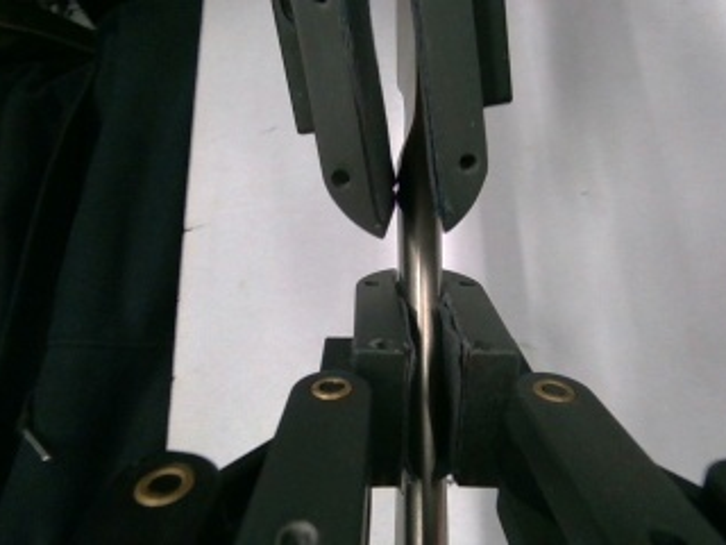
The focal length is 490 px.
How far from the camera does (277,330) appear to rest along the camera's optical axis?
153mm

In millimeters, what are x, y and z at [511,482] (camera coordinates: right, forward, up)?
(21, 69, -30)

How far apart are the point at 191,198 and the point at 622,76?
0.15 meters

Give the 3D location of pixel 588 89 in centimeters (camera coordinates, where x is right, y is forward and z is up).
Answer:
(7.2, 15.5, 5.8)

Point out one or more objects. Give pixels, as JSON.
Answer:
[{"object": "thin metal utensil handle", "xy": [420, 262]}]

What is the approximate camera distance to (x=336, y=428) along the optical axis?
60 mm

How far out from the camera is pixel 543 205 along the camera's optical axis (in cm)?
14.7

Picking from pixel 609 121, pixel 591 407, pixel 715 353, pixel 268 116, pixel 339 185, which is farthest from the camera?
pixel 268 116

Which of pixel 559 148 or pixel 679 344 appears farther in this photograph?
pixel 559 148

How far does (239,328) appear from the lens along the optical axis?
0.511ft

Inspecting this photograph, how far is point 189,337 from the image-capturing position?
0.16 metres

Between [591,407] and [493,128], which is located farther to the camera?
[493,128]

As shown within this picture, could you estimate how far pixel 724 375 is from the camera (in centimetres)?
12.2

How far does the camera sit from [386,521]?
11.0 centimetres

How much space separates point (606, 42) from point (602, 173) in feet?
0.16

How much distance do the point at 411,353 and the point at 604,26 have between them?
0.14 m

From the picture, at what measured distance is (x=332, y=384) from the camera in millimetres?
70

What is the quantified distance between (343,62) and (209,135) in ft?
0.40
